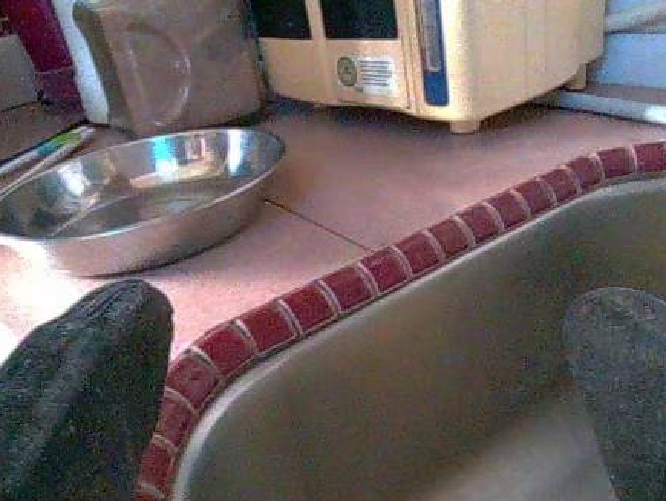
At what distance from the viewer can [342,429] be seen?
0.263 metres

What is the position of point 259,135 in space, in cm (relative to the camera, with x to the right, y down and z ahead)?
(-4.4, -6.7, 36.3)

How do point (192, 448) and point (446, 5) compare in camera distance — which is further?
point (446, 5)

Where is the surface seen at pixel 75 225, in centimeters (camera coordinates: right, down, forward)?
(-15.3, -1.4, 36.4)

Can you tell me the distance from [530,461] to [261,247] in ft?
0.611

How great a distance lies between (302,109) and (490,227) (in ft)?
0.884

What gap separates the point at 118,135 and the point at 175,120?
121 millimetres

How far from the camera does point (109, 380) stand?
7.4cm

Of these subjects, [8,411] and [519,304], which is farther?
[519,304]

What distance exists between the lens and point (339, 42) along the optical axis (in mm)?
397

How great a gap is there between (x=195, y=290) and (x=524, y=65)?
22.4 cm

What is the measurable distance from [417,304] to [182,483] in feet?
0.416

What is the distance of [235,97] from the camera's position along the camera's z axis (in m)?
0.475

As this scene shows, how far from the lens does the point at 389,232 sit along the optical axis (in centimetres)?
29.0

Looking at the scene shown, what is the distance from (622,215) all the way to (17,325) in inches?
11.74

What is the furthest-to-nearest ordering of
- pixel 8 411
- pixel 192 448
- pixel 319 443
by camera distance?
pixel 319 443
pixel 192 448
pixel 8 411

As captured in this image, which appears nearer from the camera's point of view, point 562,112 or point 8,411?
point 8,411

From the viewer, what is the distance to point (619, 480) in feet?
0.272

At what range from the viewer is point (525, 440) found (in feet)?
1.083

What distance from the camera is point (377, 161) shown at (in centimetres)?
37.5

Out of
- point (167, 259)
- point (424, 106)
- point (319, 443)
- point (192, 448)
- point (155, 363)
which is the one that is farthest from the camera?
point (424, 106)

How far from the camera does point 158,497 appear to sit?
0.177 meters

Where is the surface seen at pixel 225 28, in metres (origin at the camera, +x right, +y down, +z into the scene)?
(-0.079, -0.163, 0.460)
